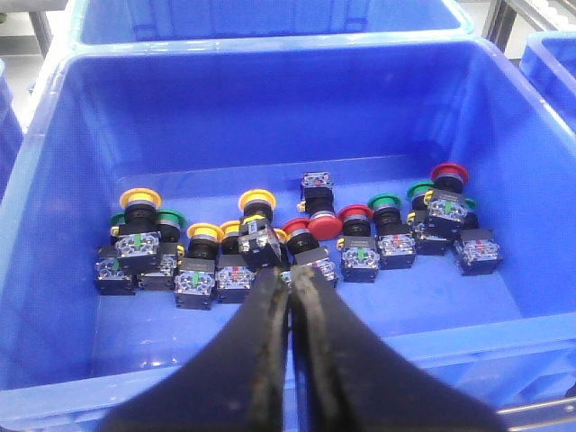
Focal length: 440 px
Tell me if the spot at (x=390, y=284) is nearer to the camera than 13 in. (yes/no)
No
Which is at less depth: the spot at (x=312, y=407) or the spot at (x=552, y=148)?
The spot at (x=312, y=407)
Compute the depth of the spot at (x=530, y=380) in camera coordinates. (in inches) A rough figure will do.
Approx. 12 in
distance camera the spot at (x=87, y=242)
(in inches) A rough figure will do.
Approx. 16 in
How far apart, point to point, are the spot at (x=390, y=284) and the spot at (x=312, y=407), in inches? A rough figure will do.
Approx. 15 in
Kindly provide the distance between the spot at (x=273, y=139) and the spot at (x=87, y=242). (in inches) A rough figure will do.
Approx. 9 in
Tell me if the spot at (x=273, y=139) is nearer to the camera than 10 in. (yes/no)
No
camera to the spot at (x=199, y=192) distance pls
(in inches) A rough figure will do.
Approx. 20 in
